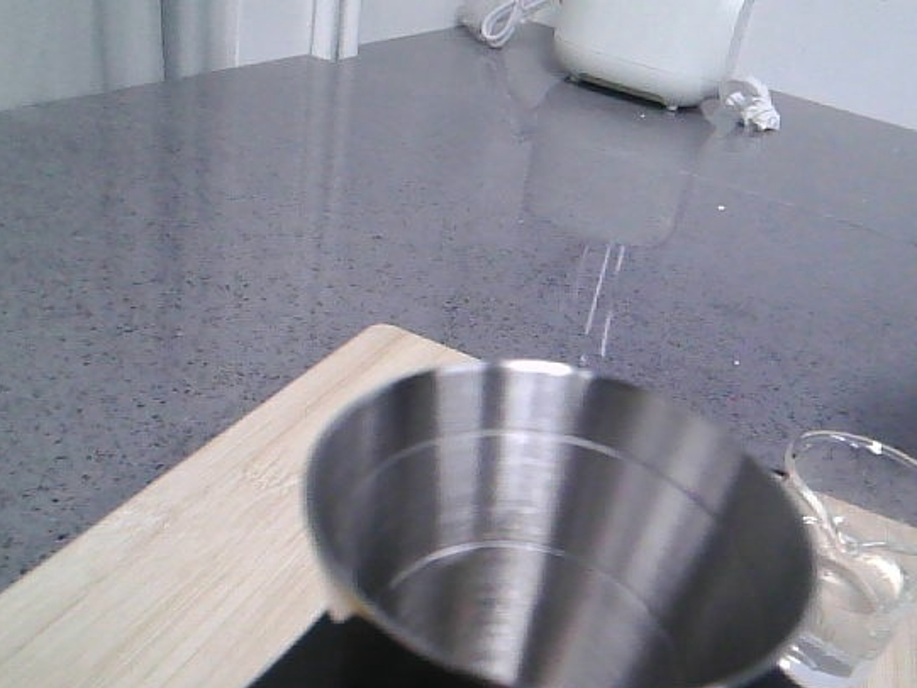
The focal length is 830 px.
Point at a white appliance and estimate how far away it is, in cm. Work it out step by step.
Position in the image: (665, 51)
Edges: (558, 54), (734, 54)
Size in pixels = 734 - 558 = 176 px
True size: about 20.3 cm
Distance = focal length * true size / size in pixels = 830 * 20.3 / 176 = 95.7 cm
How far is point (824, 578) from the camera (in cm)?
23.3
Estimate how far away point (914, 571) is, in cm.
22.6
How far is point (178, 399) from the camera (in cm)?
32.2
